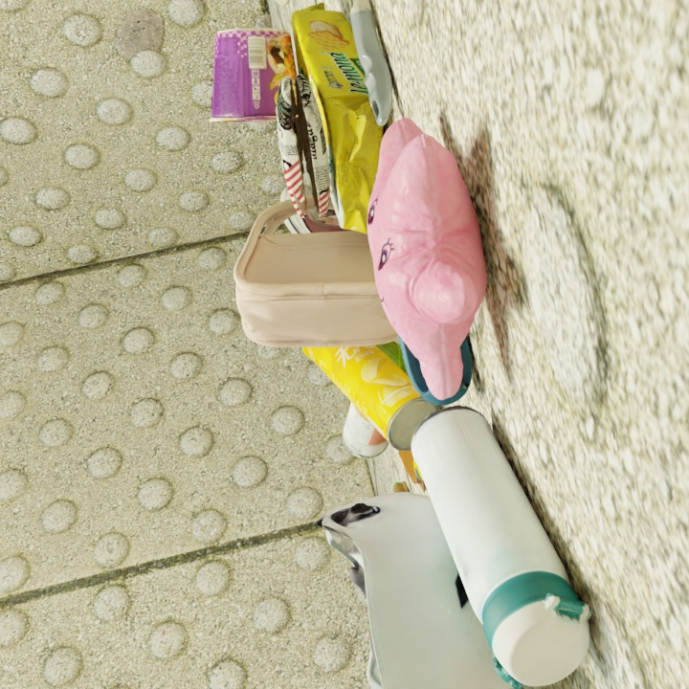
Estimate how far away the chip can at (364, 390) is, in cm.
102.5
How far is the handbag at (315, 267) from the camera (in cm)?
100.8
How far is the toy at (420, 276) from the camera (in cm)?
59.3
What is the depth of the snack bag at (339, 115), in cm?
95.9
